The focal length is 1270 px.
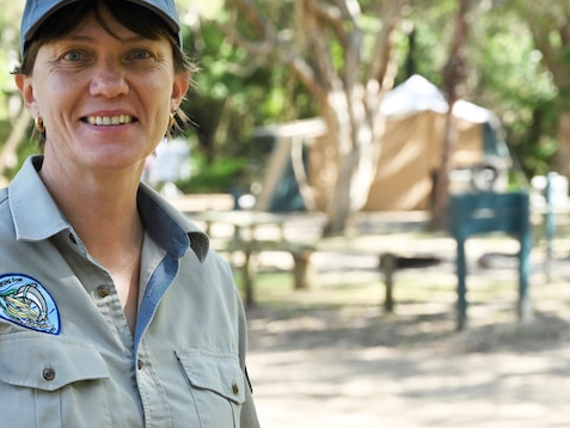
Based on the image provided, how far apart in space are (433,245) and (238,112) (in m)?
23.1

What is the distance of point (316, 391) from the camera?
1008 cm

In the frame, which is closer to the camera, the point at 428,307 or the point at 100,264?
the point at 100,264

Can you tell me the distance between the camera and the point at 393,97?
93.0 feet

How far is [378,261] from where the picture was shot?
19004 millimetres

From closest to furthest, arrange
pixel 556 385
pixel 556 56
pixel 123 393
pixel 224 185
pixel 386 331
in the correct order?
pixel 123 393 → pixel 556 385 → pixel 386 331 → pixel 556 56 → pixel 224 185

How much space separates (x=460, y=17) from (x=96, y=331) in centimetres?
1989

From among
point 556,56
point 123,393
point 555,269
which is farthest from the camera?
point 556,56

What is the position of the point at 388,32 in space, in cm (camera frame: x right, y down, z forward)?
(172, -299, 2108)

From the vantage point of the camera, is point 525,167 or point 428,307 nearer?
point 428,307

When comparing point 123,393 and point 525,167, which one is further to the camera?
point 525,167

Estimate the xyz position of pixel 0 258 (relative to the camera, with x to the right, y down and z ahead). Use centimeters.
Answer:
(-43, 7, 195)

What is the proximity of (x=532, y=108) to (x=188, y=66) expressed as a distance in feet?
118

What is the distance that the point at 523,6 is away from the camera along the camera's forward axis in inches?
911

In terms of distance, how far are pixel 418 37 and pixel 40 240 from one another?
37.5 m

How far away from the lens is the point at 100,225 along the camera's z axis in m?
2.15

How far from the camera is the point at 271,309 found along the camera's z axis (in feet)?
47.4

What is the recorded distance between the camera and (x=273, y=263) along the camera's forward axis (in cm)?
1955

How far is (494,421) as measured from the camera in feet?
29.0

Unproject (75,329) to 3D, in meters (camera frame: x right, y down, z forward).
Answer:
(-0.32, 0.18, 1.98)

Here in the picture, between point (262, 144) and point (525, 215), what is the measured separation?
29792 millimetres

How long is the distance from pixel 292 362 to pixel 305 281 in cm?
455

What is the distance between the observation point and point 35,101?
2.19m
